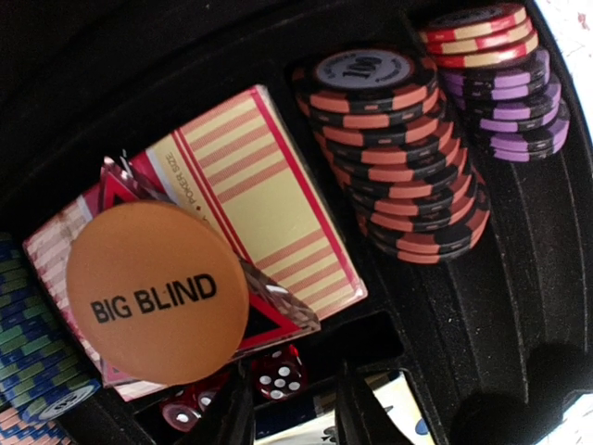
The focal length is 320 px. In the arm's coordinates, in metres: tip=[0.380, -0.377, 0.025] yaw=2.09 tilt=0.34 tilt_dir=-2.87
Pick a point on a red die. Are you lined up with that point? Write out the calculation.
Red die: at (281, 375)
Where the gripper would land: (294, 377)
Error right in the picture ≈ -0.005 m
Error up in the picture ≈ 0.002 m
Picture right, in the arm's axes = (cos(yaw), sin(yaw)) = (cos(2.09), sin(2.09)) = (-0.496, 0.868)
Picture up, in the arm's axes = (-sin(yaw), cos(yaw)) = (-0.868, -0.496)
Move = error right × picture right + error up × picture up = -0.005 × (-0.496, 0.868) + 0.002 × (-0.868, -0.496) = (0.001, -0.005) m
New position = tip + move = (0.380, -0.377) + (0.001, -0.005) = (0.381, -0.382) m
Length of the move = √(0.001² + (-0.005)²) = 0.005 m
Lined up (within 0.02 m)? 0.005 < 0.02, so yes
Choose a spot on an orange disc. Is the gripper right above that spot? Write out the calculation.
Orange disc: at (157, 285)
Where the gripper would land: (294, 377)
Error right in the picture ≈ -0.033 m
Error up in the picture ≈ 0.039 m
Picture right, in the arm's axes = (cos(yaw), sin(yaw)) = (cos(2.09), sin(2.09)) = (-0.496, 0.868)
Picture up, in the arm's axes = (-sin(yaw), cos(yaw)) = (-0.868, -0.496)
Move = error right × picture right + error up × picture up = -0.033 × (-0.496, 0.868) + 0.039 × (-0.868, -0.496) = (-0.017, -0.048) m
New position = tip + move = (0.380, -0.377) + (-0.017, -0.048) = (0.363, -0.425) m
Length of the move = √((-0.017)² + (-0.048)²) = 0.051 m
Lined up (within 0.02 m)? 0.051 ≥ 0.02, so no
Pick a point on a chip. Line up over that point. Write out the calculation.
Chip: at (363, 81)
Where the gripper would land: (294, 377)
Error right in the picture ≈ 0.017 m
Error up in the picture ≈ 0.087 m
Picture right, in the arm's axes = (cos(yaw), sin(yaw)) = (cos(2.09), sin(2.09)) = (-0.496, 0.868)
Picture up, in the arm's axes = (-sin(yaw), cos(yaw)) = (-0.868, -0.496)
Move = error right × picture right + error up × picture up = 0.017 × (-0.496, 0.868) + 0.087 × (-0.868, -0.496) = (-0.084, -0.028) m
New position = tip + move = (0.380, -0.377) + (-0.084, -0.028) = (0.296, -0.405) m
Length of the move = √((-0.084)² + (-0.028)²) = 0.089 m
Lined up before moving (within 0.02 m)? 0.089 ≥ 0.02, so no
